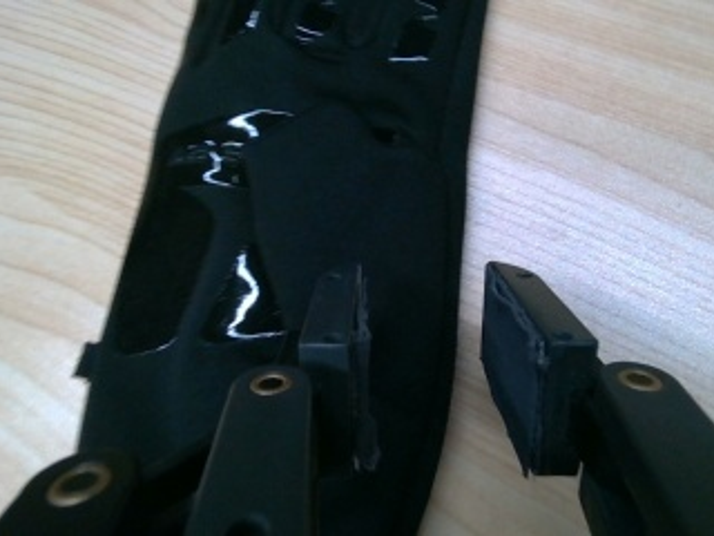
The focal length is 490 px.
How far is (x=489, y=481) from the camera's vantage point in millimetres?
114

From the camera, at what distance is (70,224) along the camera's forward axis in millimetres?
166

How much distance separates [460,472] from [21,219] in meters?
0.165

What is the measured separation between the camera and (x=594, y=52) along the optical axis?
0.141 metres

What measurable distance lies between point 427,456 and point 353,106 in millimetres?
100

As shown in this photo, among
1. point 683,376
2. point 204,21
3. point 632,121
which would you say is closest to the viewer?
point 683,376

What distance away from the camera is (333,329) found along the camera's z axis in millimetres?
77

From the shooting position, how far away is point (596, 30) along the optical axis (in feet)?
0.470

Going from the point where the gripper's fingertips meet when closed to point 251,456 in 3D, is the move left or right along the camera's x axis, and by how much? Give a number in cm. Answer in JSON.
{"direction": "left", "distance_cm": 2.7}

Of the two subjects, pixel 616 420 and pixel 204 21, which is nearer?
pixel 616 420

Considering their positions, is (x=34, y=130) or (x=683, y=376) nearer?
(x=683, y=376)

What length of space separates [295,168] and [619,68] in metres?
0.099

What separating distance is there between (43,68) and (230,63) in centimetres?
8.8

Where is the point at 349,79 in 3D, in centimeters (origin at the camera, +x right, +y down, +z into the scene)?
(-0.2, -5.7, 14.7)

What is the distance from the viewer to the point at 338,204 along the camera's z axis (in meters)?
0.123

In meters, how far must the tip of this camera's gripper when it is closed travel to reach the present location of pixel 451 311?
0.018

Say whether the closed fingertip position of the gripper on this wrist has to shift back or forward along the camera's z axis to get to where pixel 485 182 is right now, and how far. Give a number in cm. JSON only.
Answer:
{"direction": "forward", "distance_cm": 2.5}

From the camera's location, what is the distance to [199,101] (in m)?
0.156

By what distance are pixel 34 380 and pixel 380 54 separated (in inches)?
5.71

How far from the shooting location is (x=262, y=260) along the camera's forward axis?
121mm

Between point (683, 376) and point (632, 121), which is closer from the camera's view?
point (683, 376)

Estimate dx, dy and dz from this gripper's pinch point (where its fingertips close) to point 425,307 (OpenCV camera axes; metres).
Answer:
(0.002, 0.001, 0.005)

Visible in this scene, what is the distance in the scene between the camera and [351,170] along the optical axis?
0.443ft

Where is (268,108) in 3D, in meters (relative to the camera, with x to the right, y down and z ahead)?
(-0.027, -0.049, 0.149)

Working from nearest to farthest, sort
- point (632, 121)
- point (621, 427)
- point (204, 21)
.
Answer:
point (621, 427) → point (632, 121) → point (204, 21)

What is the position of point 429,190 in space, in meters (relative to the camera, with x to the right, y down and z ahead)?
(0.020, -0.021, 0.134)

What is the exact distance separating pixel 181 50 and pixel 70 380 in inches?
4.72
